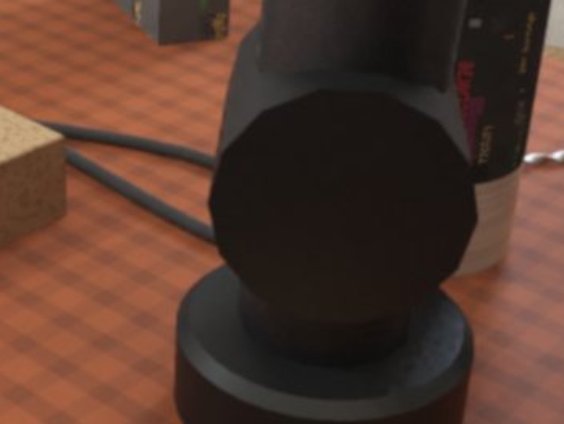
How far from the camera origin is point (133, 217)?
0.53m

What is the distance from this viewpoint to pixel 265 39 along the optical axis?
35.3cm

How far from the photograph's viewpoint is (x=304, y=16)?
1.108 ft

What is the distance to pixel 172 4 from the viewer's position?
0.68m

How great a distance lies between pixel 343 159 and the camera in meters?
0.34

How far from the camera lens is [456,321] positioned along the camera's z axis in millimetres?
412

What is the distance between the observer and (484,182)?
1.587 feet
